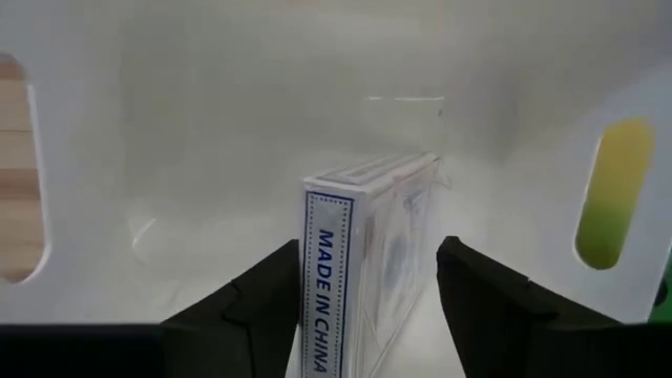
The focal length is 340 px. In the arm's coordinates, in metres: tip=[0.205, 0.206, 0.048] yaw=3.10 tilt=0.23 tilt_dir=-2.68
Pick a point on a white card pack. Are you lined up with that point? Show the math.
White card pack: at (352, 261)
Going straight down, the gripper lands at: (335, 204)
Gap right in the picture ≈ -0.011 m (as if seen from straight overhead; perspective puts the point's pixel right of the landing spot)
Gap up in the picture ≈ 0.009 m (as if seen from straight overhead; perspective puts the point's pixel below the landing spot)
Picture right, in the arm's axes = (cos(yaw), sin(yaw)) = (cos(3.10), sin(3.10)) = (-0.999, 0.042)
Picture up, in the arm's axes = (-sin(yaw), cos(yaw)) = (-0.042, -0.999)
Move = gap right * picture right + gap up * picture up = -0.011 * (-0.999, 0.042) + 0.009 * (-0.042, -0.999) = (0.011, -0.009) m
Goal = tip + move = (0.205, 0.206) + (0.011, -0.009) = (0.216, 0.197) m
Distance to move = sqrt(0.011^2 + (-0.009)^2) = 0.014 m
Lined up (within 0.02 m)? 0.014 < 0.02, so yes
